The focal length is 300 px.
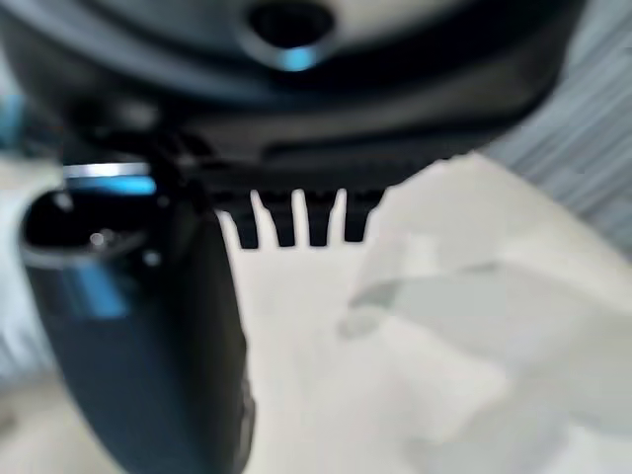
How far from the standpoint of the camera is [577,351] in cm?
18.2

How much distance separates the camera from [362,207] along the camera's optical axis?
0.341 feet

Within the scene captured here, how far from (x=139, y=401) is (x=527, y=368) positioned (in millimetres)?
227

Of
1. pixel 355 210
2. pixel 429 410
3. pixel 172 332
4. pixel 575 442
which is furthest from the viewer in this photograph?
pixel 429 410

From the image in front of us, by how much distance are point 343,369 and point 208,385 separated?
0.239 m

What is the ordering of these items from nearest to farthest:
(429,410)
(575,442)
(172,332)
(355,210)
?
(172,332), (355,210), (575,442), (429,410)

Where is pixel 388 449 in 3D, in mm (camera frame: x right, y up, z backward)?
(59, -163, -239)

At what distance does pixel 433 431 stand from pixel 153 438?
223mm

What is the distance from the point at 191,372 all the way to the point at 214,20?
0.060 meters

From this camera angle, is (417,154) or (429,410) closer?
(417,154)

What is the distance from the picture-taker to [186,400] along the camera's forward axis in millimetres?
61

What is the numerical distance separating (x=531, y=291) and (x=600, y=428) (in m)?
0.083

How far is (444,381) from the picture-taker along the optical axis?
22.4 cm

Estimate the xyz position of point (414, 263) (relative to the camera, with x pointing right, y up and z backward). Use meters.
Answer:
(0.087, -0.014, -0.261)

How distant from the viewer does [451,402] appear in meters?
0.218

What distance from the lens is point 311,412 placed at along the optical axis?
0.968 feet

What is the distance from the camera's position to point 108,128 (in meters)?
0.049

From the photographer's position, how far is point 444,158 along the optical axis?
0.063 m

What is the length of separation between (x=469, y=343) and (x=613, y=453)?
3.58 inches

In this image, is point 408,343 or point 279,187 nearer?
point 279,187

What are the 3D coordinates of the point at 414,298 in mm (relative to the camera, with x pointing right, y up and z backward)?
(84, -44, -254)

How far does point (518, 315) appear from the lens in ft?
0.673
